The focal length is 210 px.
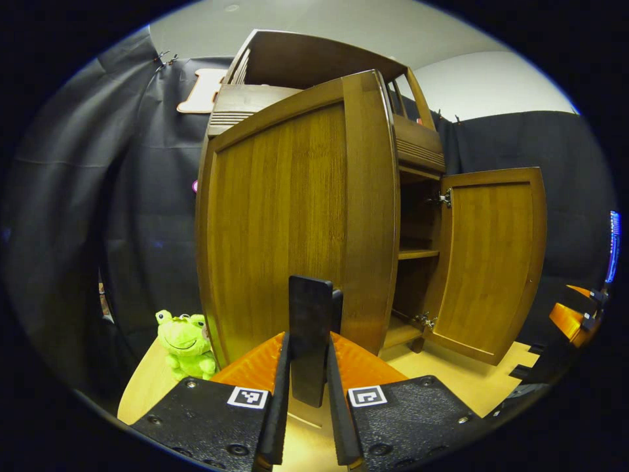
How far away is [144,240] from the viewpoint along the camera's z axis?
0.576 metres

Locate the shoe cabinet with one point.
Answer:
(412, 151)

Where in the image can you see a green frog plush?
[186, 344]

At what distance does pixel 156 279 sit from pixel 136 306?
0.162 meters

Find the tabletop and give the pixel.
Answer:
[464, 380]

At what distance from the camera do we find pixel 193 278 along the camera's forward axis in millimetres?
684

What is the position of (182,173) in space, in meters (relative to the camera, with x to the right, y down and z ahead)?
(-0.485, -0.266, 0.632)

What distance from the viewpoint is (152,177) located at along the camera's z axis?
1.894 feet

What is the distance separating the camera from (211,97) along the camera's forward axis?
2.104 feet

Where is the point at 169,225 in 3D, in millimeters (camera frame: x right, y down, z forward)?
(-528, -47, 632)

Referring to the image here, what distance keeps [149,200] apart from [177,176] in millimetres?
146

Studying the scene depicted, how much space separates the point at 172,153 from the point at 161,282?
0.560 meters

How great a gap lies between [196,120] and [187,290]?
2.518 ft

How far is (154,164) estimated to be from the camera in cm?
57.2

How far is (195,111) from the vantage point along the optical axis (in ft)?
2.041

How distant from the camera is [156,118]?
1.767ft

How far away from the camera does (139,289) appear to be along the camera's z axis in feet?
1.827
